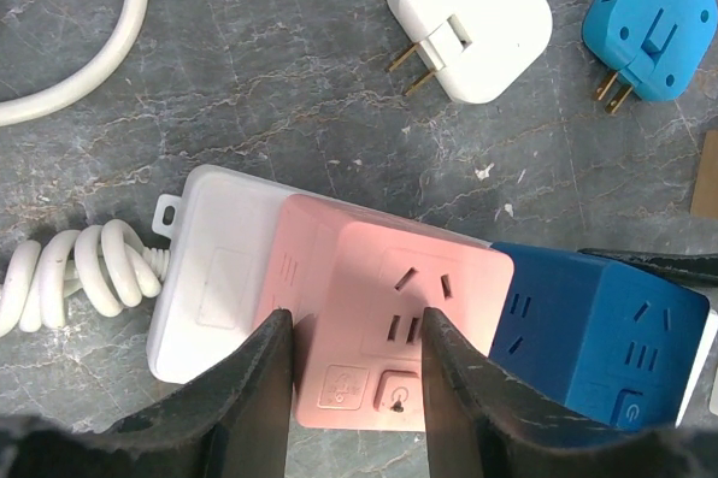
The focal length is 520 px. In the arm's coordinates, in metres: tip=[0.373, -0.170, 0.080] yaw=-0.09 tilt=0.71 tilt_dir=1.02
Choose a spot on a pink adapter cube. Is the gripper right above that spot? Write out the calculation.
Pink adapter cube: at (410, 293)
Spot straight below the gripper: (356, 321)
Error right in the image ≈ 0.013 m
Error up in the image ≈ 0.010 m
Image right, in the arm's axes = (cos(yaw), sin(yaw)) = (cos(-0.09), sin(-0.09)) = (0.996, -0.090)
Image up, in the arm's axes = (-sin(yaw), cos(yaw)) = (0.090, 0.996)
Move = error right * image right + error up * image up = 0.013 * (0.996, -0.090) + 0.010 * (0.090, 0.996) = (0.014, 0.009) m
New position = tip + move = (0.373, -0.170) + (0.014, 0.009) = (0.387, -0.161) m
Distance to move = sqrt(0.014^2 + 0.009^2) = 0.017 m
Lined up (within 0.02 m)? 0.017 < 0.02, so yes
